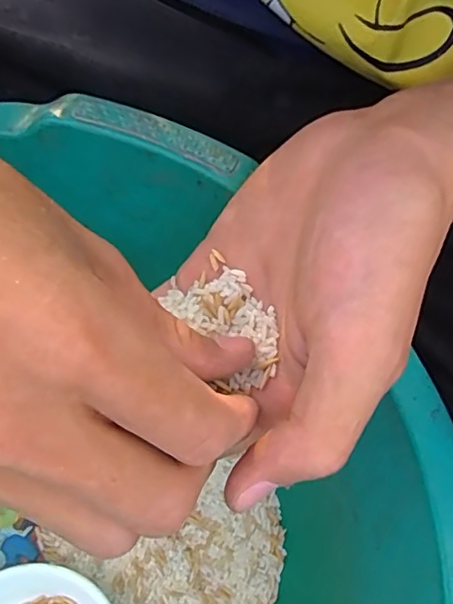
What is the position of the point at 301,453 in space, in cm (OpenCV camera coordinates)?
(2.0, 4.0, 14.3)

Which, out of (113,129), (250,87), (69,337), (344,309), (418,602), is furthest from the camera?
(250,87)

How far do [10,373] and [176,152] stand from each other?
15.4 centimetres

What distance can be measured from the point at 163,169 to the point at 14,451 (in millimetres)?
161

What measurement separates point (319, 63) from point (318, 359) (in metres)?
0.206

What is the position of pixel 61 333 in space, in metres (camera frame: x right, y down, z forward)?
(-0.032, 0.006, 0.106)

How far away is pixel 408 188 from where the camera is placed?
150 mm

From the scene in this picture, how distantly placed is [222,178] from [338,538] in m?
0.162

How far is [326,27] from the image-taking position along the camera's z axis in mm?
276

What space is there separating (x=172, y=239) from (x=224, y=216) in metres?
0.069

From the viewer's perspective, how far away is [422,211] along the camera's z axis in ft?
0.492

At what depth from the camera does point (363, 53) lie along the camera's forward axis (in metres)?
0.272

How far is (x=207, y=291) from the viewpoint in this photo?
0.193 m

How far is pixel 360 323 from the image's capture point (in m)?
0.142

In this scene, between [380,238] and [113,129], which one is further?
[113,129]

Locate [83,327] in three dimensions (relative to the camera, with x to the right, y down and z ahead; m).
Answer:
(-0.028, 0.005, 0.109)

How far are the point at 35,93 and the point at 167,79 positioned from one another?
0.252 ft

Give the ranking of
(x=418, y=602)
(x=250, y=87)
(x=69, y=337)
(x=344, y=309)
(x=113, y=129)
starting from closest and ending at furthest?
1. (x=69, y=337)
2. (x=344, y=309)
3. (x=418, y=602)
4. (x=113, y=129)
5. (x=250, y=87)

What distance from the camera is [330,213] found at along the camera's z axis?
6.19 inches

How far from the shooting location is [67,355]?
106mm

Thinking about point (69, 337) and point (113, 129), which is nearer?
point (69, 337)

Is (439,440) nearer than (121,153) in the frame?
Yes

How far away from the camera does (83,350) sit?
0.107 meters
